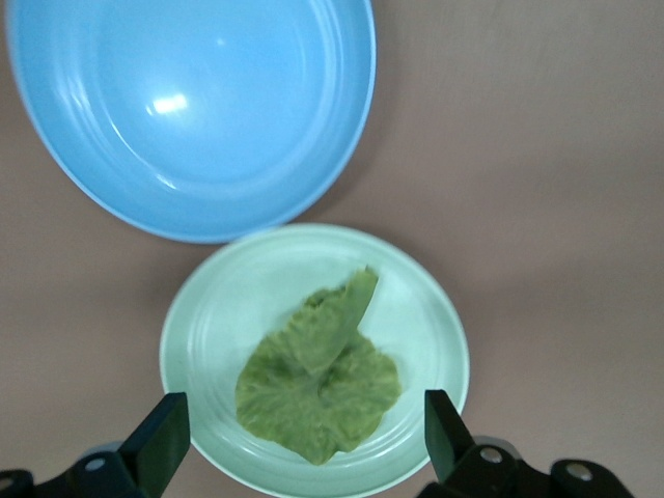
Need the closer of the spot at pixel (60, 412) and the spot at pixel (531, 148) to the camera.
spot at pixel (531, 148)
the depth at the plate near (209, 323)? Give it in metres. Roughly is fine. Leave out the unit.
0.27
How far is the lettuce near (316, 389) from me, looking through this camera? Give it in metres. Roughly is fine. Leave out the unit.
0.27
